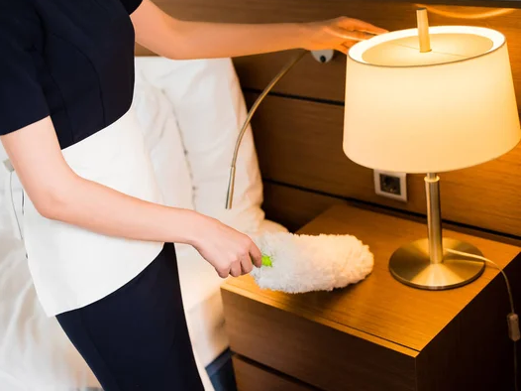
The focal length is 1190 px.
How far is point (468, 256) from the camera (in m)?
2.49
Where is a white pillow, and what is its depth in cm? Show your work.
Pixel: (211, 134)
Edge pixels: (181, 61), (251, 231)
Size in the image = sqrt((251 - 181)**2 + (231 - 61)**2) = 184 px
Physical size ~ 45.5 cm
Distance from the camera = focal length * physical size / size in the image = 1190 * 45.5 / 184 = 294.3 cm
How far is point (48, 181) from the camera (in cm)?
196.6
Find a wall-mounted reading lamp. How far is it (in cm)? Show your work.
Pixel: (281, 73)
Edge pixels: (226, 206), (305, 52)
Size in the image = sqrt((305 - 226)**2 + (206 - 52)**2) = 173 px
Physical size ~ 39.2 cm
Distance from the camera = focal length * physical size / size in the image = 1190 * 39.2 / 173 = 269.6 cm
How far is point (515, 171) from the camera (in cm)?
248.1
